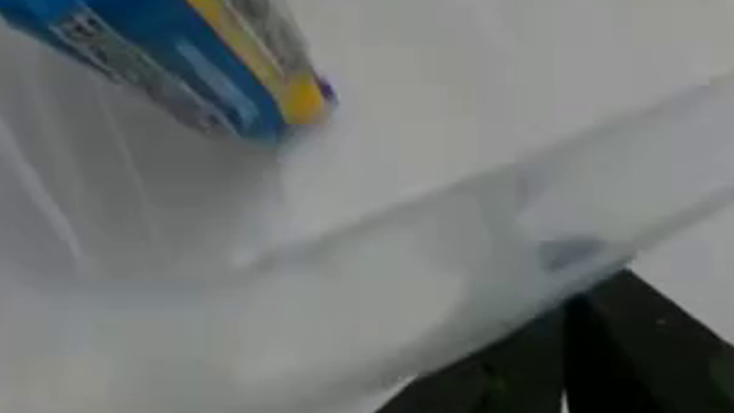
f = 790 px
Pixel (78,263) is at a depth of 207 millimeters.
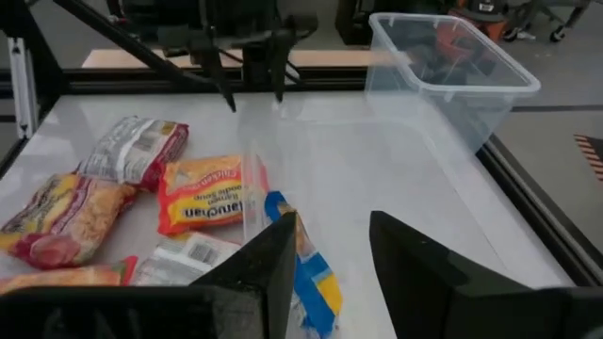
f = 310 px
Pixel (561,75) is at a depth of 2621 millimeters.
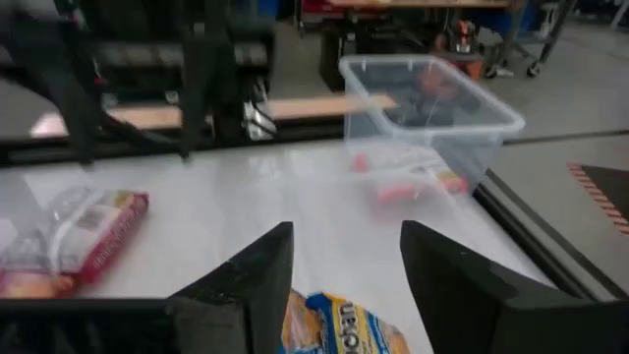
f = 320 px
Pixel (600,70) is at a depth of 3649 millimeters.
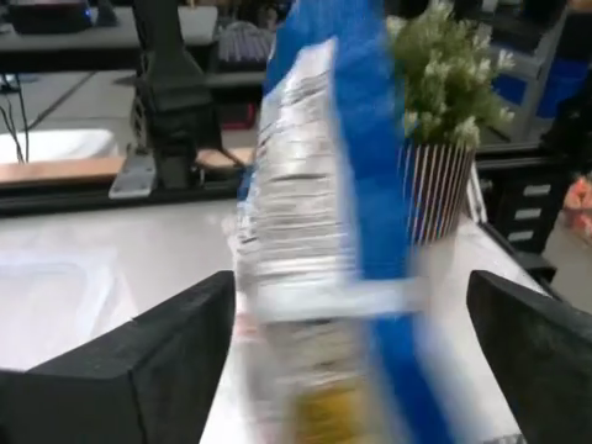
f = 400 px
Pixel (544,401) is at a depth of 74 millimeters.
